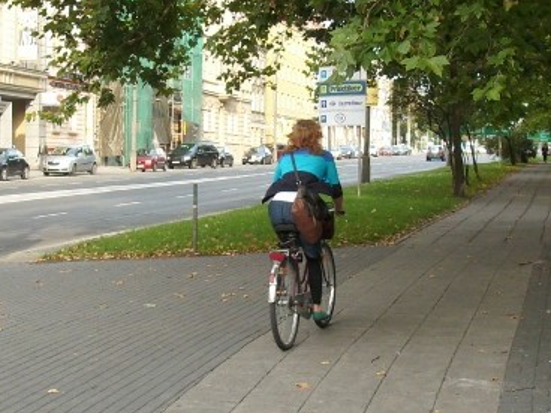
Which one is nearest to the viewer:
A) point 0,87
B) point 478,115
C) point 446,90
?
point 446,90

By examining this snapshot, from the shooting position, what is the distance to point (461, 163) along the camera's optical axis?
34.1 metres

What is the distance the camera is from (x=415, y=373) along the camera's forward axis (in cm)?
824

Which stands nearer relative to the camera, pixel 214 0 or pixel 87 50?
pixel 87 50

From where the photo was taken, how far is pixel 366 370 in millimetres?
8368

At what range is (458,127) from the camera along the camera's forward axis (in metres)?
34.0

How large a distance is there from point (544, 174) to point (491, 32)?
53408 mm

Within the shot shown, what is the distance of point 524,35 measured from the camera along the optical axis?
974cm

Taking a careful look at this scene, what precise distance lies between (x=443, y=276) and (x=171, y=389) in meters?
6.38

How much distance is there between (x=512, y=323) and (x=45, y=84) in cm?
5921

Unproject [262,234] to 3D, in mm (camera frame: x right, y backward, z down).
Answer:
(-222, -19521, 477)

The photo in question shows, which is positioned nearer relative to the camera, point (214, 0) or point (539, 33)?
point (539, 33)

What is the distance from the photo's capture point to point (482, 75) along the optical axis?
12.4 metres

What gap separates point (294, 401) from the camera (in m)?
7.56

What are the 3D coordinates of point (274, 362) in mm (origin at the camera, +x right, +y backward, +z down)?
(-7, -8677, 1197)

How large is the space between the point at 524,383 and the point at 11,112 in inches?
2354

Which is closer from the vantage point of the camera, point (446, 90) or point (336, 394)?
point (336, 394)

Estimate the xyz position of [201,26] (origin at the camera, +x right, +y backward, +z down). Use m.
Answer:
(-1.29, -19.65, -3.14)

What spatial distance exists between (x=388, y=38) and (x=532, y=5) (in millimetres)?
2540

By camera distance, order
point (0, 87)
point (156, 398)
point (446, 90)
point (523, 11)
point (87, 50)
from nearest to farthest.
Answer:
point (156, 398), point (523, 11), point (87, 50), point (446, 90), point (0, 87)

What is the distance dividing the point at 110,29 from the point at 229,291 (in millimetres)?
5184

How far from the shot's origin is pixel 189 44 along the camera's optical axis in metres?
18.4

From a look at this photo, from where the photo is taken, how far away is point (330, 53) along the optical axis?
8054 millimetres
